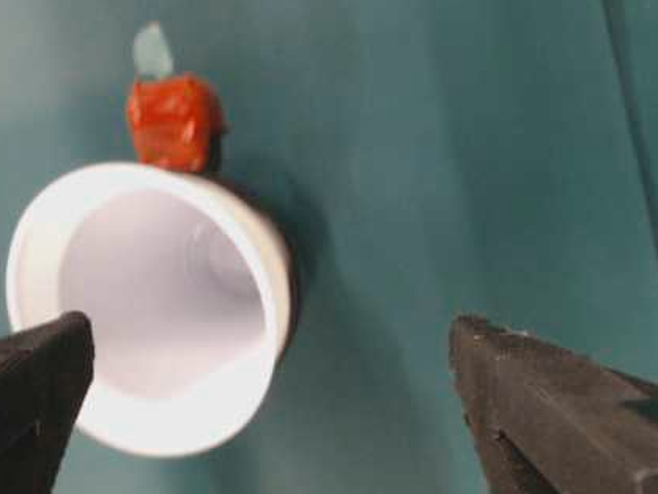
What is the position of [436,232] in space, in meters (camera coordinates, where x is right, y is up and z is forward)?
(0.037, 0.005, 0.344)

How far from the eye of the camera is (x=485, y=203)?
1.127ft

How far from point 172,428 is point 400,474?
0.105m

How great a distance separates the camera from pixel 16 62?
34.4 centimetres

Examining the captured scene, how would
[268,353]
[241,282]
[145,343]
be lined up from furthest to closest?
[241,282] > [145,343] > [268,353]

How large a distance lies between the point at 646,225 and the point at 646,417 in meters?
0.278

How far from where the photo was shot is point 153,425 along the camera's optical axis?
0.277 meters

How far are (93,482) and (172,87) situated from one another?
0.500ft

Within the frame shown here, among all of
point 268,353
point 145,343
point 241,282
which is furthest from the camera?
point 241,282

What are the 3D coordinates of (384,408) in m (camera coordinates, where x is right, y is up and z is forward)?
(0.020, -0.057, 0.347)

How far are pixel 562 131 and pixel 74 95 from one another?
16.8cm

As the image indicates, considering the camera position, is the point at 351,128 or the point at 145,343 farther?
the point at 351,128

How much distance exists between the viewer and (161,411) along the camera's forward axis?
0.931 ft

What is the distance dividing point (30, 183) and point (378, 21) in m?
0.133

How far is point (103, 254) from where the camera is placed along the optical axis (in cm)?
29.9

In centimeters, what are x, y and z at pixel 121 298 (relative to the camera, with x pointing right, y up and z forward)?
(-6.4, -1.6, 30.6)

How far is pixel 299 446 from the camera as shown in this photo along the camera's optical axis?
348mm

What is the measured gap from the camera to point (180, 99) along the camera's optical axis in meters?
0.280

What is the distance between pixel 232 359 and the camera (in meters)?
0.306

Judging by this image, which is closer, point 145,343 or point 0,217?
point 145,343

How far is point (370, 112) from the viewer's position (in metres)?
0.343

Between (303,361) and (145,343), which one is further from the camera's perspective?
(303,361)

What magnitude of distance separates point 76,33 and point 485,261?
161mm
